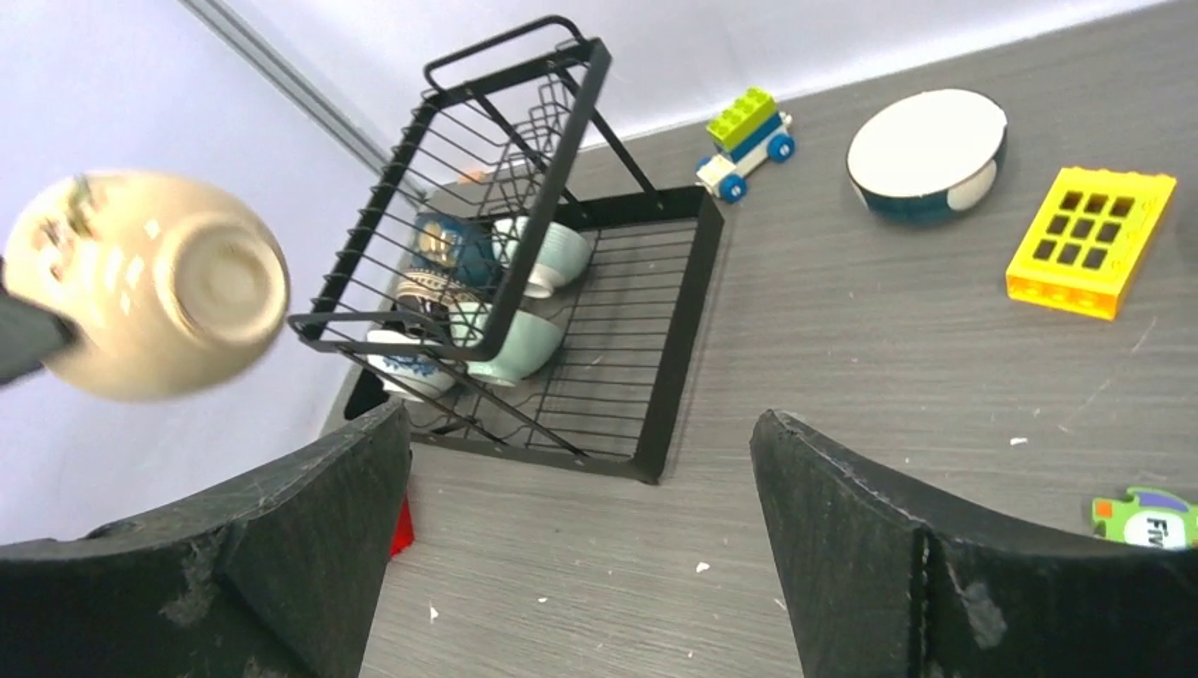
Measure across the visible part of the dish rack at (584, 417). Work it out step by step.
Physical size ~ 30.8 cm
Edge pixels: (368, 200), (707, 282)
Size in pixels = sqrt((707 - 368)**2 + (282 - 200)**2) = 349 px
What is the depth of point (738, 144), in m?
0.611
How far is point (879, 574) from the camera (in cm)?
8.5
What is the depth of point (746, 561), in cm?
45.8
